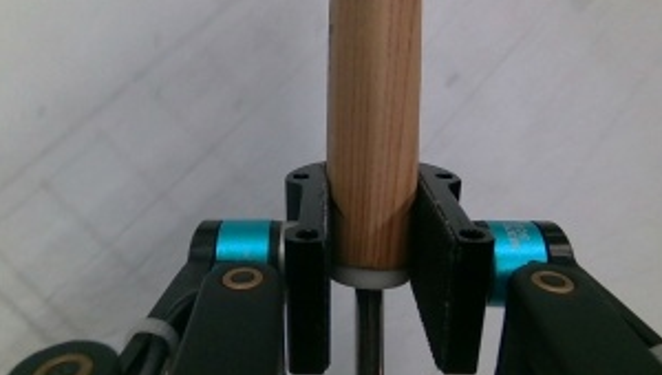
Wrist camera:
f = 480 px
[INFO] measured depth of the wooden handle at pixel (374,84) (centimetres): 8.2
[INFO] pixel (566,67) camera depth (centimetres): 17.4
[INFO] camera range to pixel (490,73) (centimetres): 16.5
